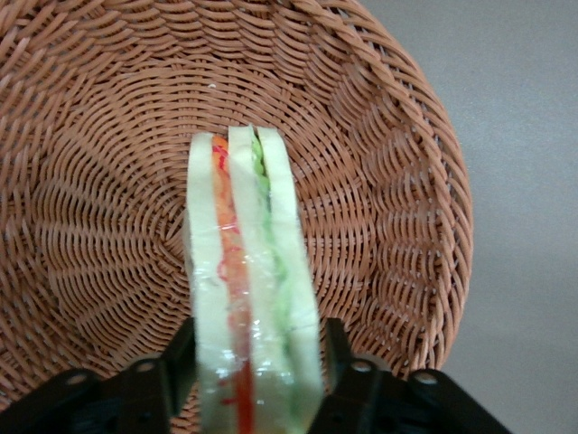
fingertips to the sandwich at pixel 246,272, full move in tool frame pls
(in centimetres)
left 0.6; up 3.5; back 1.6

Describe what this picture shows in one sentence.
A wrapped sandwich with white bread and red and green fillings is held between black gripper fingers above a round woven wicker basket.

Measured only along the gripper's pointing direction, how far away from the fingertips is the round brown wicker basket at pixel 99,182, in centimetres? Leave out the unit.
6.3

Give the up/down error between the gripper's forward axis and the round brown wicker basket at pixel 99,182, measured in the wrist camera view. (in centimetres)
up 6.7

Tell me whether the round brown wicker basket at pixel 99,182 is left or right of the end effector.
left

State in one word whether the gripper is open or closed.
Open

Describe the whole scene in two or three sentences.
A brown woven wicker basket rests on a plain grey surface. Over it, two black gripper fingers sit on either side of a sandwich in clear wrapping, with orange-red and green fillings between slices of white bread.

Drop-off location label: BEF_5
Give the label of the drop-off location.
BEF_5

